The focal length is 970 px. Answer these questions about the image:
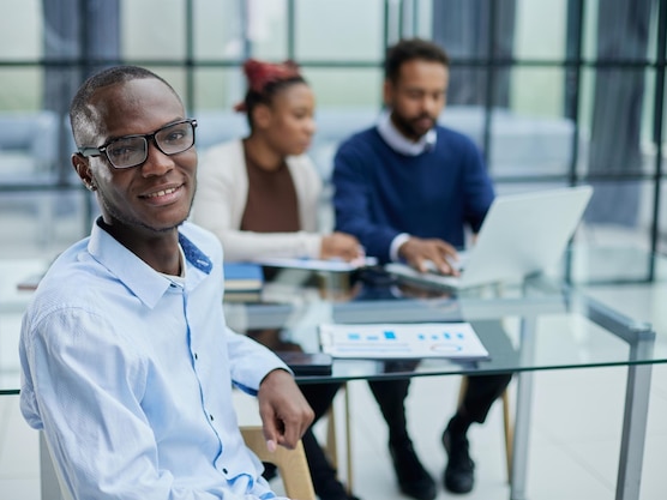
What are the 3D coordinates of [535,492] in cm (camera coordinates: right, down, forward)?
(57, 69, 278)

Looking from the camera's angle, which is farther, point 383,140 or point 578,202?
point 383,140

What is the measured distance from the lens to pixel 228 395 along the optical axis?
1643 mm

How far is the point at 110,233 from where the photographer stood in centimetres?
151

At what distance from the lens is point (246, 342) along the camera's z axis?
5.85 ft

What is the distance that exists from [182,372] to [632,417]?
1.09 m

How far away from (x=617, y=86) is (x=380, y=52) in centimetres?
122

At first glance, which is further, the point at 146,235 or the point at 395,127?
the point at 395,127

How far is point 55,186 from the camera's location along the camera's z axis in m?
4.12

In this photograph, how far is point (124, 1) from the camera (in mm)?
4053

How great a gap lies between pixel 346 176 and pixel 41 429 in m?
1.45

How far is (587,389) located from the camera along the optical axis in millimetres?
3570

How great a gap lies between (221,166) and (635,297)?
46.8 inches

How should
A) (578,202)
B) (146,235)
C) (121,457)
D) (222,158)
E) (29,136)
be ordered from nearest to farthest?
1. (121,457)
2. (146,235)
3. (578,202)
4. (222,158)
5. (29,136)

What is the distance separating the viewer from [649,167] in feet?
15.6

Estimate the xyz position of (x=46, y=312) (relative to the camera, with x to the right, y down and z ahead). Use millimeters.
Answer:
(-389, 84, 1311)

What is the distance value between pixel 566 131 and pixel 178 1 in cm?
190

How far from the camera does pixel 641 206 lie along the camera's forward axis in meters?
4.85

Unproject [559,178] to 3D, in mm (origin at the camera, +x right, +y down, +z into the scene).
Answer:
(1064, -339, 4600)

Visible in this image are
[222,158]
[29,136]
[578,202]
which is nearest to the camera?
[578,202]

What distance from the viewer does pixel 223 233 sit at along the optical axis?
263 centimetres

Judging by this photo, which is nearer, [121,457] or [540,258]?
[121,457]

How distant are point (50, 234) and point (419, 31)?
1.88 meters
